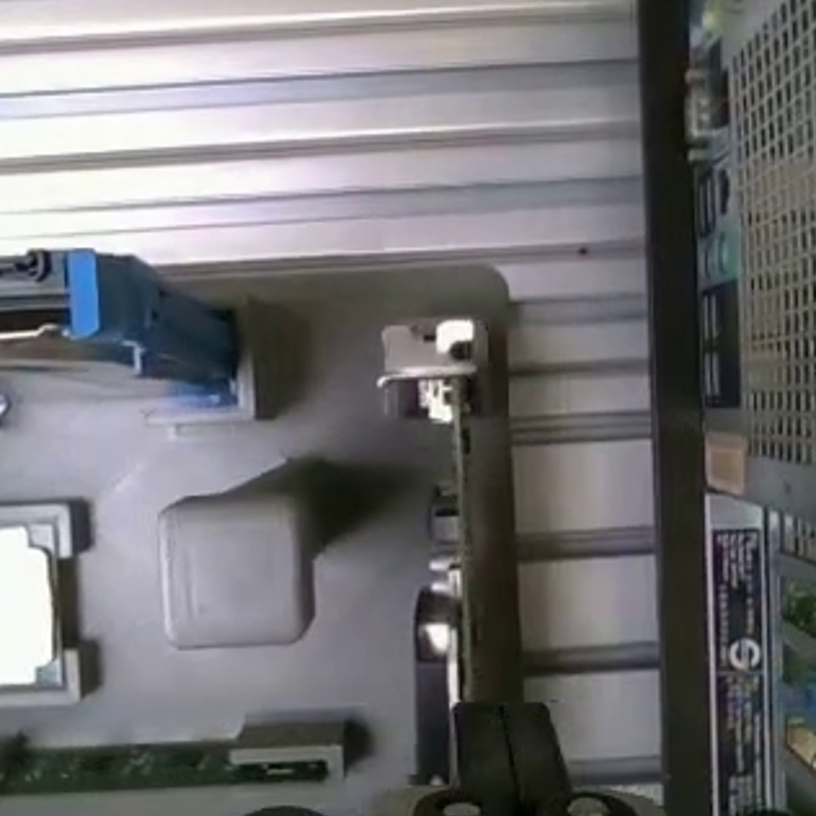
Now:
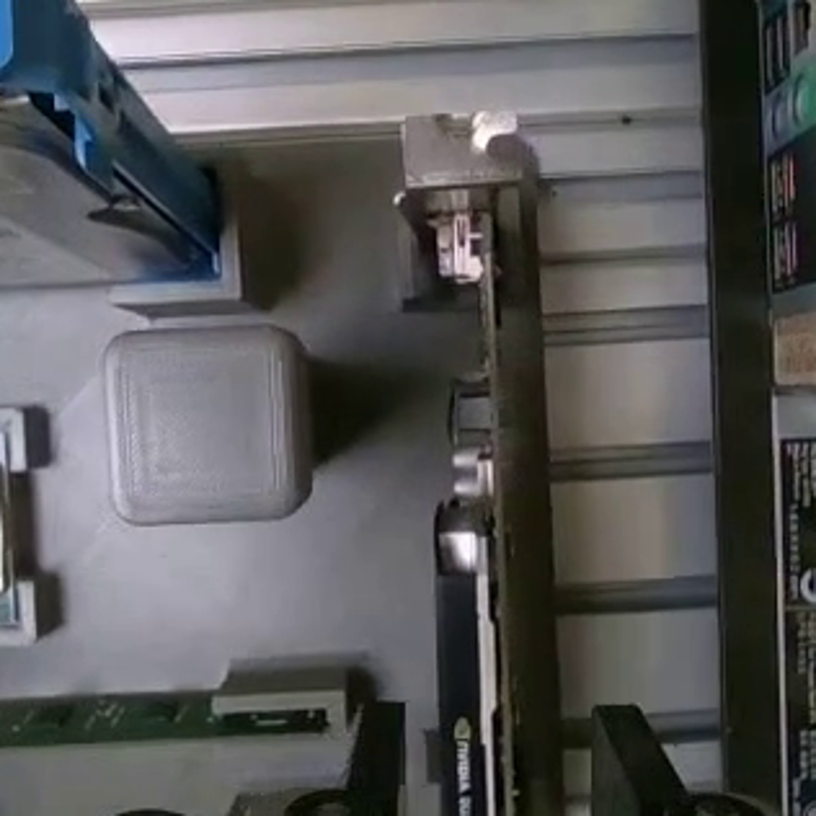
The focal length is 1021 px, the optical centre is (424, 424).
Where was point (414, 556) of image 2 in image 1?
[398, 635]
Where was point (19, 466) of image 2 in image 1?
[66, 553]
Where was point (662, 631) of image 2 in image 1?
[613, 689]
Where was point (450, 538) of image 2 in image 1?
[427, 629]
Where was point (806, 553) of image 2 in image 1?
[735, 627]
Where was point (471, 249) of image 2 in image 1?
[443, 399]
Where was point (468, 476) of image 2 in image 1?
[442, 578]
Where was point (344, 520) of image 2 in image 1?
[341, 599]
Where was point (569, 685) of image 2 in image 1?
hidden
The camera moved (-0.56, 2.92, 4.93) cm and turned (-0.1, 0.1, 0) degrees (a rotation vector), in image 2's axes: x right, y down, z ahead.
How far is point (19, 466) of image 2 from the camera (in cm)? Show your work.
Match in image 1: (66, 553)
Lens distortion: small
Without the rotation = (66, 553) rotated by (0.1, -0.1, 0) degrees = (64, 551)
Disparity in y = 551 - 466 = 85 px
Pixels from centre = 551 - 424 = 127 px
Depth = (focal length * move down - pixels from centre * move ahead) / disparity = (1021 * 2.92 - 127 * 4.93) / 85 = (2981.32 - 626.11) / 85 = 2355.21 / 85 = 27.7 cm
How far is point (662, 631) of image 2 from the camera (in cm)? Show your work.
Match in image 1: (613, 689)
Lens distortion: small
Without the rotation = (613, 689) rotated by (0.1, -0.1, 0) degrees = (611, 687)
Disparity in y = 687 - 631 = 56 px
Pixels from centre = 687 - 424 = 263 px
Depth = (focal length * move down - pixels from centre * move ahead) / disparity = (1021 * 2.92 - 263 * 4.93) / 56 = (2981.32 - 1296.59) / 56 = 1684.73 / 56 = 30.1 cm
